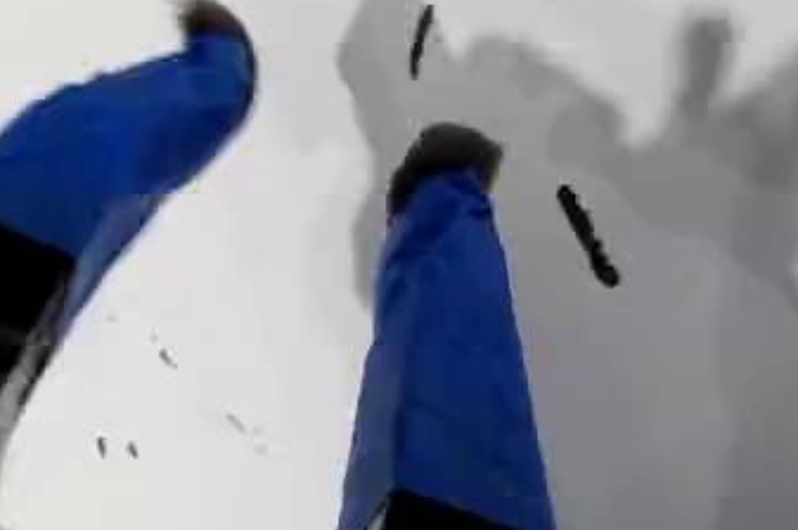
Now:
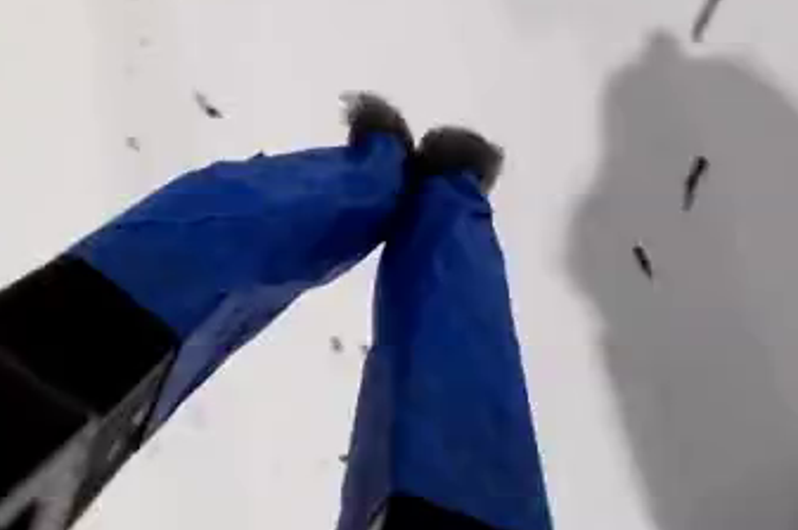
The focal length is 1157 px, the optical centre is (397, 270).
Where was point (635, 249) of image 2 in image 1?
hidden
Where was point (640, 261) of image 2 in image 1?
hidden
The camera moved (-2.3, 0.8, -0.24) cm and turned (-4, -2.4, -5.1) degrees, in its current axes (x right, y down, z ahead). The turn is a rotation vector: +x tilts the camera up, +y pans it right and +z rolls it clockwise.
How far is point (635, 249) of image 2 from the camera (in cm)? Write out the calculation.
In image 1: hidden, so can't triangulate
Depth ≈ 17.9 cm
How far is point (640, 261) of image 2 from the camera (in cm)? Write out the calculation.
In image 1: hidden, so can't triangulate
Depth ≈ 17.9 cm
